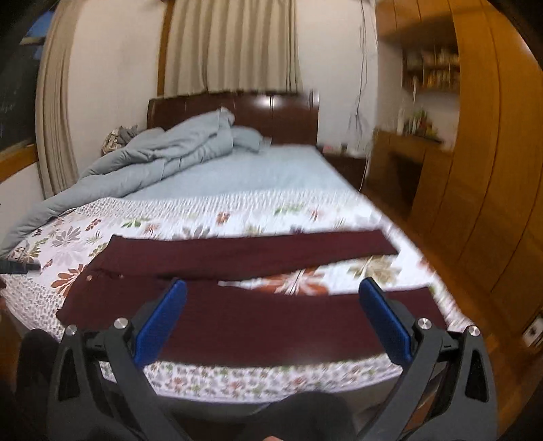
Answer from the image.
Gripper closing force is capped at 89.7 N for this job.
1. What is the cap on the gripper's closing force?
89.7 N
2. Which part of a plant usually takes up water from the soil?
The roots
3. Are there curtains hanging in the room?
Yes, there are beige curtains hanging at the back and on the left.
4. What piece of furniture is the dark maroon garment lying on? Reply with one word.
Bed
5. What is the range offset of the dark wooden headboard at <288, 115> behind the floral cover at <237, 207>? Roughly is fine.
1.06 metres
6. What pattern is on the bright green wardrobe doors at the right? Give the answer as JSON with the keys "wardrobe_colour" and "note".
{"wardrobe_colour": "brown", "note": "The wardrobe doors are brown and look like plain wood, not bright green."}
